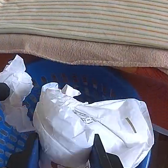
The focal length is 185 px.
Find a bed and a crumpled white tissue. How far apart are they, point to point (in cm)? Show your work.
Bed: pixel (150, 48), depth ~ 17.8 cm
Crumpled white tissue: pixel (17, 81), depth ~ 19.4 cm
Difference in the image plane ~ 14.7 cm
Depth difference = 19.4 - 17.8 = 1.6 cm
Total distance = sqrt(difference in the image plane**2 + depth difference**2) = sqrt(14.7**2 + 1.6**2) = 14.8 cm
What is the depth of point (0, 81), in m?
0.20
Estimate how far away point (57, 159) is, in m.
0.11
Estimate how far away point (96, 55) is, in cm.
19.5
